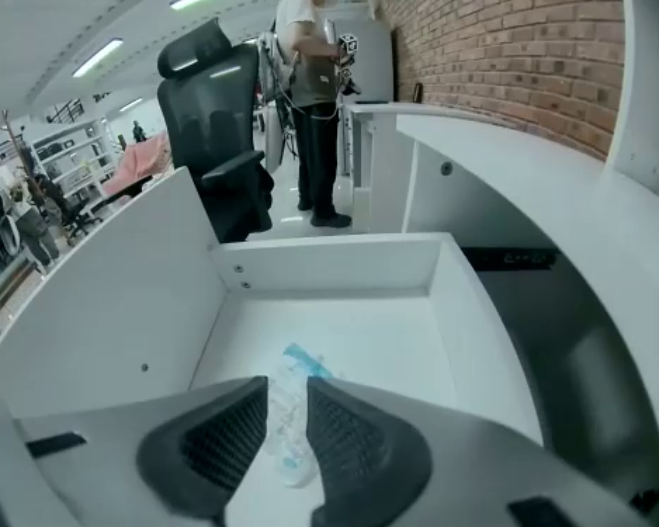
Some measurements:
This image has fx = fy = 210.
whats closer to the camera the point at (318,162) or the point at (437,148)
The point at (437,148)

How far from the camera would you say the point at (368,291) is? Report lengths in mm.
273 mm

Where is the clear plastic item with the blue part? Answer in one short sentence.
It is lying in the open white drawer.

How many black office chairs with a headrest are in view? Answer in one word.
One

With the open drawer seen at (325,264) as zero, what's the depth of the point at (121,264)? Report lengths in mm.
-139 mm

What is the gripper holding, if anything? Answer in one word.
Nothing

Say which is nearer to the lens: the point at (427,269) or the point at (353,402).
The point at (353,402)

